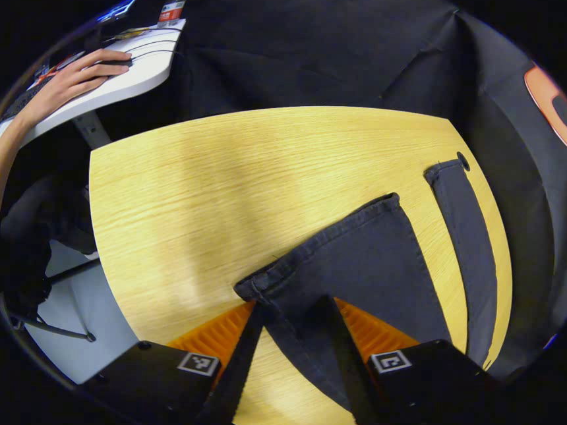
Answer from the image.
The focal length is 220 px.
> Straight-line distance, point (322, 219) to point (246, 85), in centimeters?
~69.3 centimeters.
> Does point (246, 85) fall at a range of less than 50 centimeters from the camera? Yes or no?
No.
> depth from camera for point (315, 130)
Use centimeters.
~20.5 centimeters.
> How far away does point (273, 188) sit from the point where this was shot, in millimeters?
~170 millimeters.
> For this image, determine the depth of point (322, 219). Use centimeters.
~17.4 centimeters.
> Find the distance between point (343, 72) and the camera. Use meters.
~0.516 meters.
